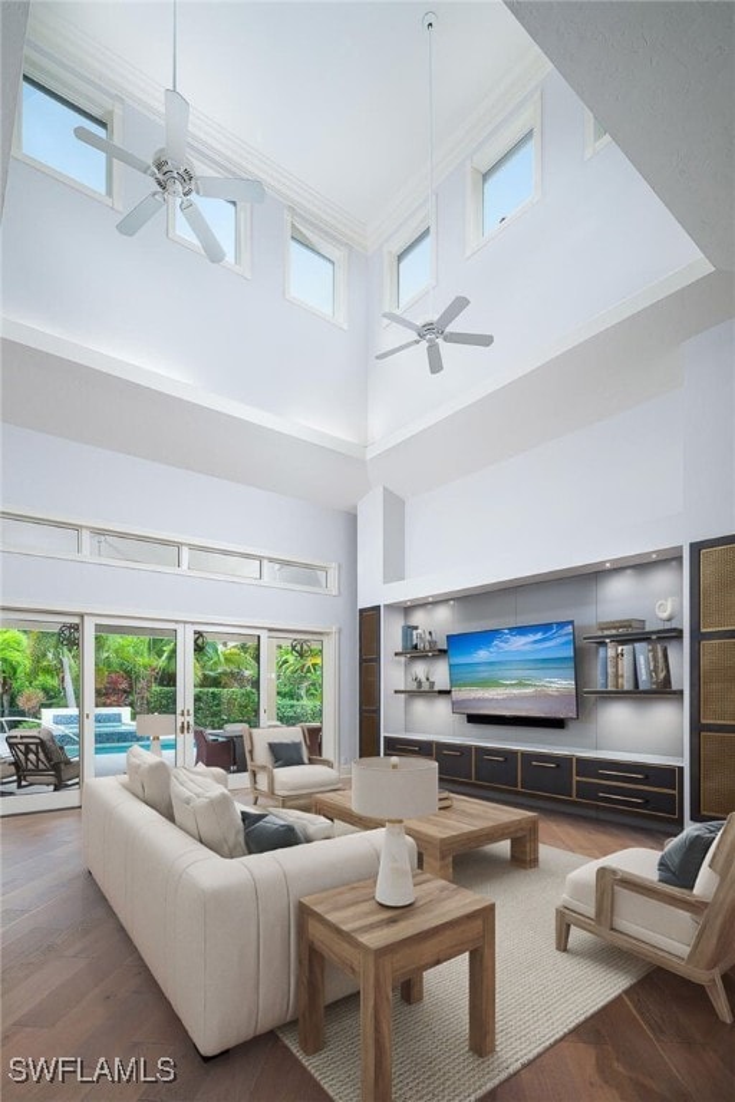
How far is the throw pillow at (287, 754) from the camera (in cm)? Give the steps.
Edge pixels: (270, 754), (304, 754)
Physical size ≈ 34.1 cm
Apparent size = 304 − 270 = 34 px
Focal length ≈ 630 px
Depth = focal length × physical size ÷ apparent size = 630 × 34.1 ÷ 34 = 631.9 cm
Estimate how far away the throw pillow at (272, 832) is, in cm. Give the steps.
Edge pixels: (244, 838), (305, 838)
Physical size ≈ 26.3 cm
Apparent size = 305 − 244 = 61 px
Depth = focal length × physical size ÷ apparent size = 630 × 26.3 ÷ 61 = 271.6 cm
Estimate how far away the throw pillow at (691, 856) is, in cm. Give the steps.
Edge pixels: (712, 821), (678, 889)
Physical size ≈ 32.7 cm
Apparent size = √((712 − 678)² + (889 − 821)²) = 76 px
Depth = focal length × physical size ÷ apparent size = 630 × 32.7 ÷ 76 = 271.1 cm
